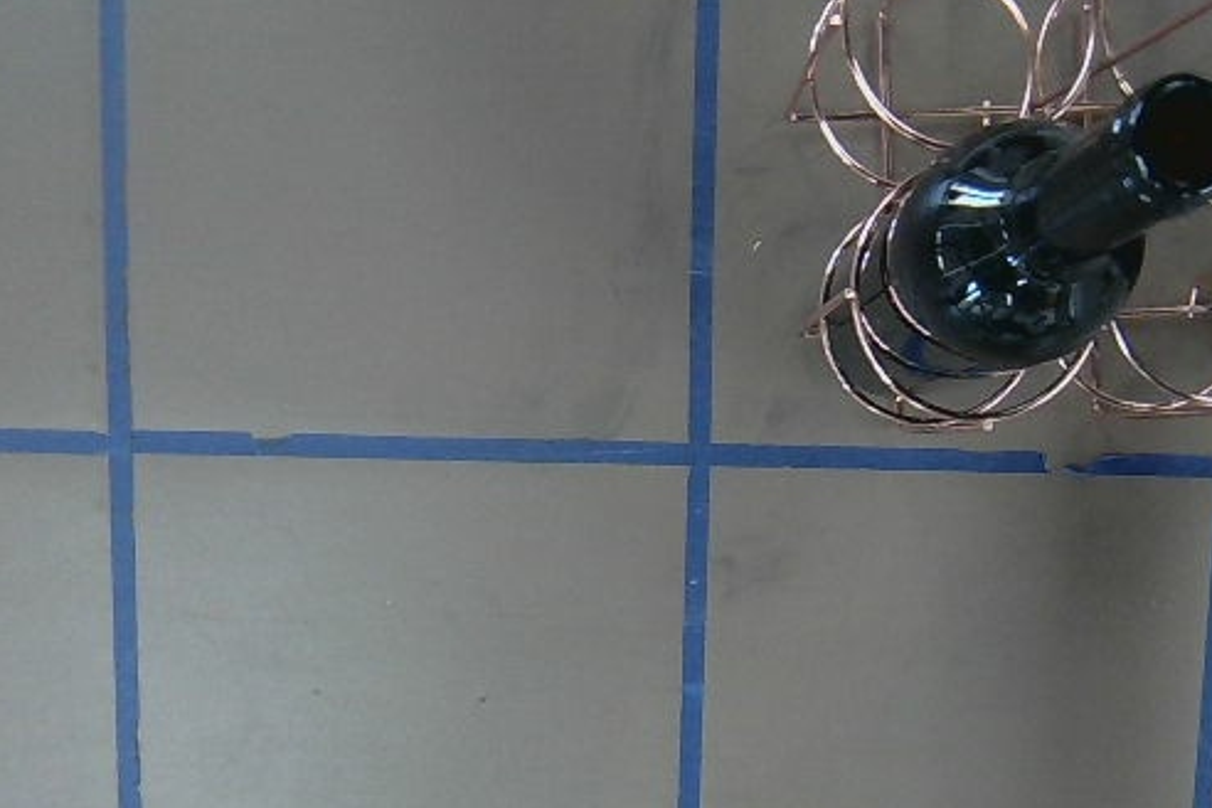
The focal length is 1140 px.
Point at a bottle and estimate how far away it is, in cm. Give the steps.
Location: (1008, 254)
Opposite edges: (1027, 122), (1090, 338)
Size in pixels = sqrt((1090 - 1027)^2 + (338 - 122)^2) = 225 px
True size: about 6.5 cm
Depth = focal length * true size / size in pixels = 1140 * 6.5 / 225 = 32.9 cm
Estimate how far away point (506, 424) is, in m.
0.489
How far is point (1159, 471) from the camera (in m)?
0.508
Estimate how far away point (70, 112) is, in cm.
46.4
